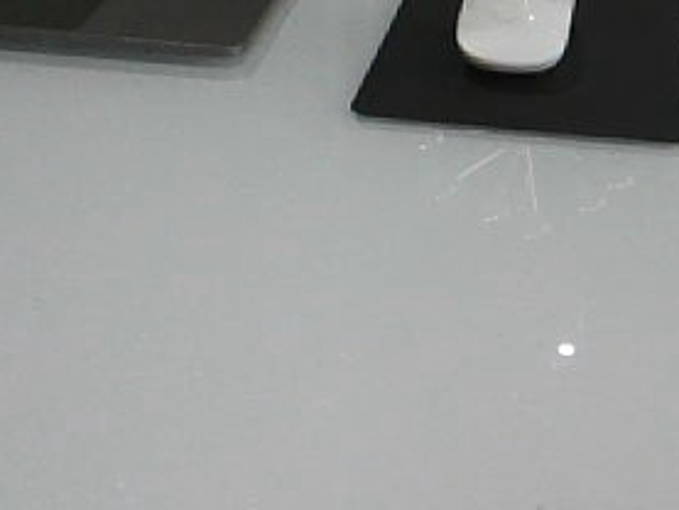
The distance between the lens and pixel (243, 153) is 54.0 cm.
Of the two, pixel (15, 454) and pixel (33, 185), the one nearest the camera is pixel (15, 454).
The z-distance from the camera to pixel (40, 155) is 53.8 cm.
Pixel (628, 163) sits 52.9 cm from the camera.
Between pixel (253, 145) and pixel (111, 45), the object deeper in the scene is pixel (111, 45).
A straight line from pixel (253, 145) to pixel (243, 153) would be 0.7 cm long.
